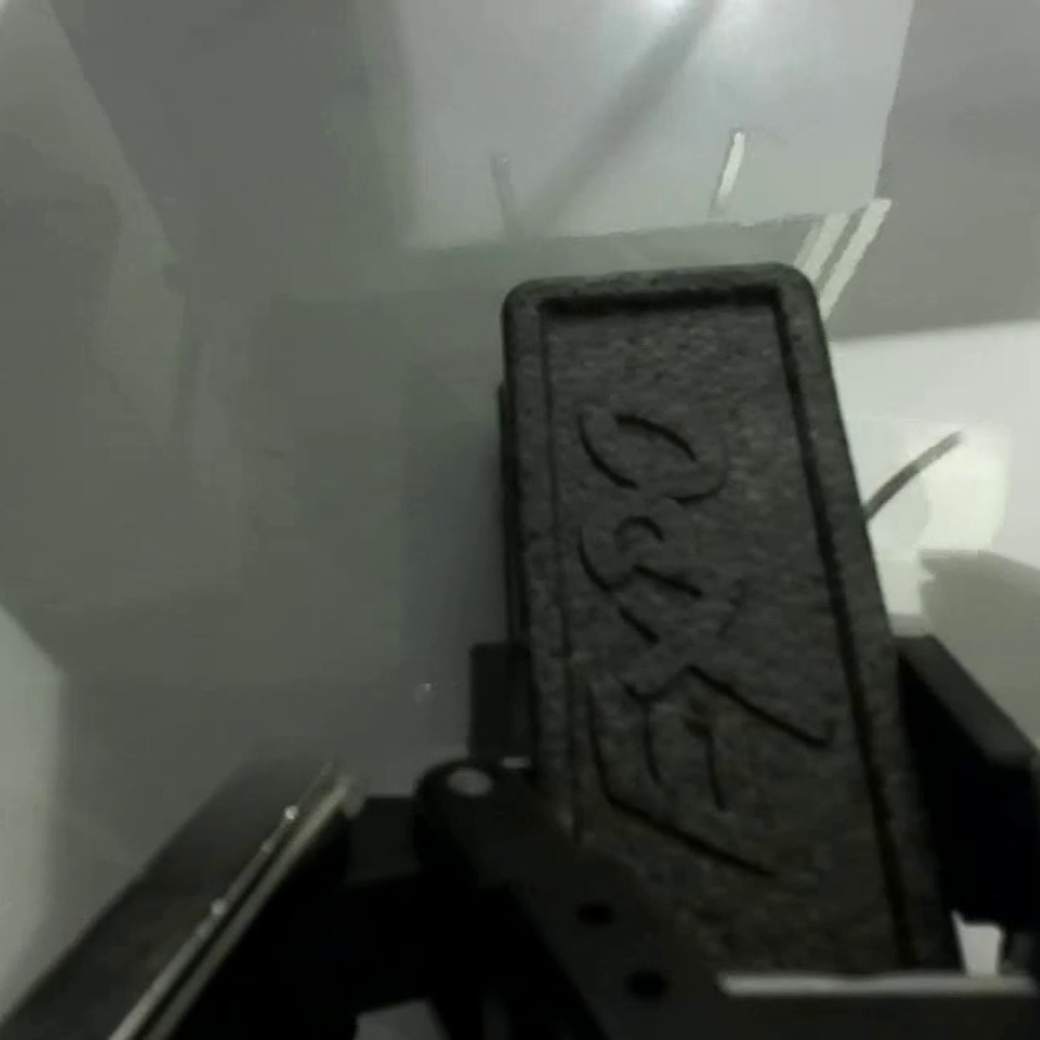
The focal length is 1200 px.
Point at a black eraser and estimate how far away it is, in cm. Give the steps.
Pixel: (687, 575)
Opposite edges: (524, 669), (880, 597)
Apparent span = sqrt((880 - 524)^2 + (669 - 597)^2) = 363 px
Physical span ≈ 4.8 cm
Distance from the camera = focal length * physical span / apparent span = 1200 * 4.8 / 363 = 15.9 cm
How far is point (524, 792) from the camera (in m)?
0.122
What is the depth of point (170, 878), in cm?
10.5
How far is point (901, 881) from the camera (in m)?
0.139
